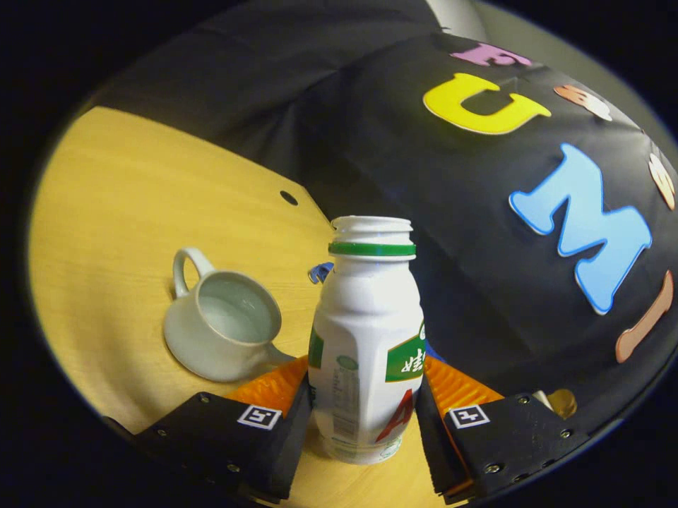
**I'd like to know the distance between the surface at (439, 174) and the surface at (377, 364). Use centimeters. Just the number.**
49.0

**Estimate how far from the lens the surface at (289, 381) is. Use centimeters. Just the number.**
10.0

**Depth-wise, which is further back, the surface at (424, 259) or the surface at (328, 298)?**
surface at (424, 259)

